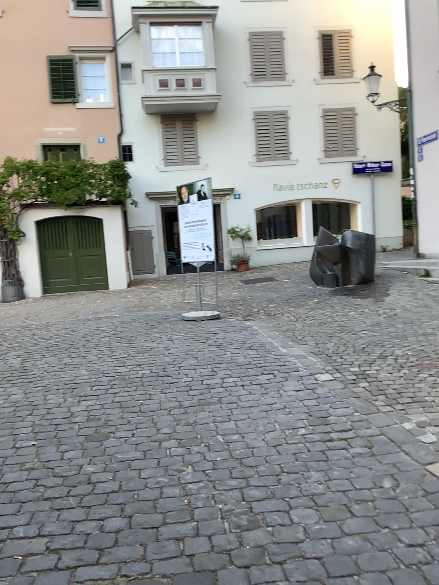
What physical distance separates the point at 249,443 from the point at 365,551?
3.89 feet

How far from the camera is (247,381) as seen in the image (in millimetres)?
4453

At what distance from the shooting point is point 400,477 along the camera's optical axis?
8.61 feet

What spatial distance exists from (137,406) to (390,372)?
226cm

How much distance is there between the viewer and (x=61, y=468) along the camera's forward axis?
293 cm

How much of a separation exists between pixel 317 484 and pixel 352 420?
93cm

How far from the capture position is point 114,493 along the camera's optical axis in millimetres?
2598

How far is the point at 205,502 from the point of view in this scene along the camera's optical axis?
2.46 meters

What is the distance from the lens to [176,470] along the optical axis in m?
2.81

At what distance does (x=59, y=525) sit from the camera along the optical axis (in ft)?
7.65

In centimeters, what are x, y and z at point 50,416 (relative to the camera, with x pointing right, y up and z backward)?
(-132, -102, -381)

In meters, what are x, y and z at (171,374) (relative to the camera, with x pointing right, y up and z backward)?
(-0.46, -0.87, -4.77)

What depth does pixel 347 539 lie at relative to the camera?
2121mm

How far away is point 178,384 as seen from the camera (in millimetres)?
4480

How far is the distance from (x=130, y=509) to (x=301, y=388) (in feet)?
6.88

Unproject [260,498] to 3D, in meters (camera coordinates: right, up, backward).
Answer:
(0.22, -1.08, -2.48)
